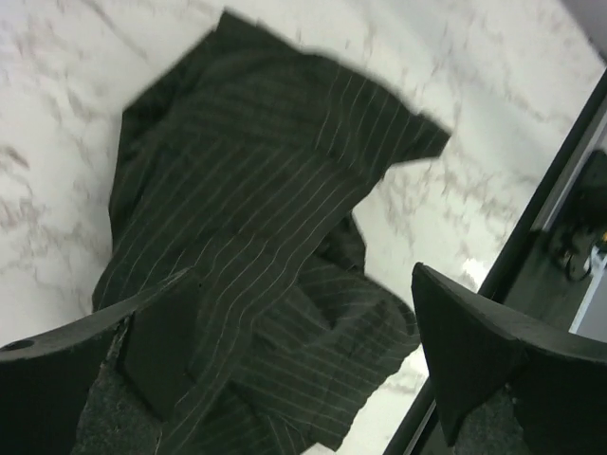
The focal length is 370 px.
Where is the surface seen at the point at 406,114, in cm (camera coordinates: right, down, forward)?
(8.9, -10.5, 34.0)

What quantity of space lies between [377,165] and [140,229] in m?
0.20

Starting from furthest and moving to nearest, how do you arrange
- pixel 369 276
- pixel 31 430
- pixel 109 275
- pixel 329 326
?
1. pixel 369 276
2. pixel 329 326
3. pixel 109 275
4. pixel 31 430

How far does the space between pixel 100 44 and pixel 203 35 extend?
3.42 inches

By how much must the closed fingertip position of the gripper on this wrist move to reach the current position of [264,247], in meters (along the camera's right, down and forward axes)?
(-0.031, -0.005, 0.125)

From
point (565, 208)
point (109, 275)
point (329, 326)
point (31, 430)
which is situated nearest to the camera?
point (31, 430)

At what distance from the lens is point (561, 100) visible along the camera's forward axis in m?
0.52

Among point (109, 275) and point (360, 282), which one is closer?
point (109, 275)

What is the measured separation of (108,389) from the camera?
0.267ft

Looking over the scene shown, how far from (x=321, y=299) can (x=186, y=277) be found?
0.662 ft

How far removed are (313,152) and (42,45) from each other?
23.2 centimetres

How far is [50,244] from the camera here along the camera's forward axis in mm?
286

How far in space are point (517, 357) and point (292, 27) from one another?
380 millimetres

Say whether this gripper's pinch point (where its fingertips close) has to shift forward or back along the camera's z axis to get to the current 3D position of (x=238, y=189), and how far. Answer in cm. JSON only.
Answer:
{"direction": "forward", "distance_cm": 12.3}

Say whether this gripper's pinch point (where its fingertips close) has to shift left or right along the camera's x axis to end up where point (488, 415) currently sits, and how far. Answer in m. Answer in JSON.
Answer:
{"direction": "right", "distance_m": 0.044}

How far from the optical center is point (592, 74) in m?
0.55

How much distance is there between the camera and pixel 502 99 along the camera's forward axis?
1.551 ft

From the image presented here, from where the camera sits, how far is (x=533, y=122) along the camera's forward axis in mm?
492

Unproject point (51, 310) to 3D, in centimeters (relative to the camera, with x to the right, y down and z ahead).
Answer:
(-19.9, 6.3, 28.3)

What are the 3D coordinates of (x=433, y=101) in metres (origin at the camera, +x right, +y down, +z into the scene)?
(0.146, -0.148, 0.431)

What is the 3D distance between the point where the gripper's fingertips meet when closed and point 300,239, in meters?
0.14

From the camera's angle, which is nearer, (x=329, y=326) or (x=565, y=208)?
(x=329, y=326)

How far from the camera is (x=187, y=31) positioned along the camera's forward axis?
33.4cm

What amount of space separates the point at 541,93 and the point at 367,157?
0.34 meters

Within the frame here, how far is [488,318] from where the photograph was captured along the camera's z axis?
0.09 meters

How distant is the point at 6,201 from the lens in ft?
0.91

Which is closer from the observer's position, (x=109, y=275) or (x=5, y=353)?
(x=5, y=353)
